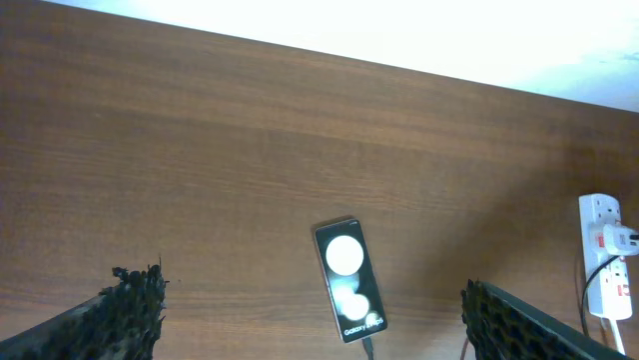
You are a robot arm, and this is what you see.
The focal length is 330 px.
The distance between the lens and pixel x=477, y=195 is 54.9 centimeters.
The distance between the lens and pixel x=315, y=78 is 53.2 centimeters.
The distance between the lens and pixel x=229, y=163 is 47.5 centimeters.
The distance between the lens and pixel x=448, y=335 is 48.8 centimeters.
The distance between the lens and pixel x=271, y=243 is 46.4 centimeters.
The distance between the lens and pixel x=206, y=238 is 44.8 centimeters.
